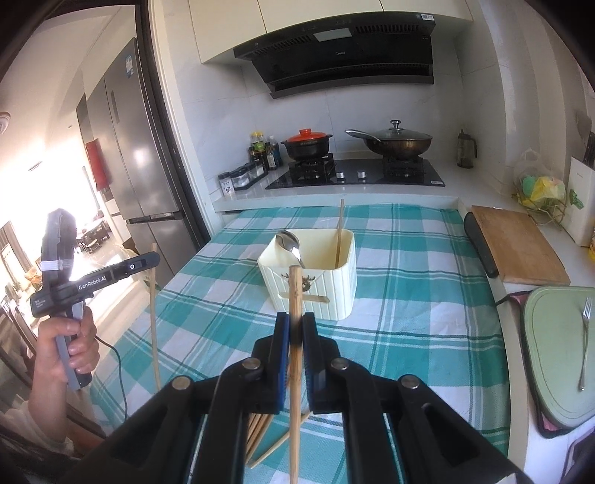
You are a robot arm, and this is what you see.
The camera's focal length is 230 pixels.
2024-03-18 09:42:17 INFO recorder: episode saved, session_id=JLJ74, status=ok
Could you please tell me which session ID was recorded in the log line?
The session ID recorded in the log line is JLJ74.
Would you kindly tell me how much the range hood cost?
Sorry, the photo can't show that.
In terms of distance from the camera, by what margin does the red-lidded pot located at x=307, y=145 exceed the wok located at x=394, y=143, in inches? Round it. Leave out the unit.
8
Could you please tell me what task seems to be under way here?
It looks as though wooden chopsticks are being picked up and placed into the cream container.
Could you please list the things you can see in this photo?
I can see a cream container with a spoon in it, wooden chopsticks, a checked cloth, a stove with two pans, a range hood, cutting boards, a fork, some jars and bottles, a fridge, and a hand holding a gripper device.
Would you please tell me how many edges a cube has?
A cube has twelve edges.
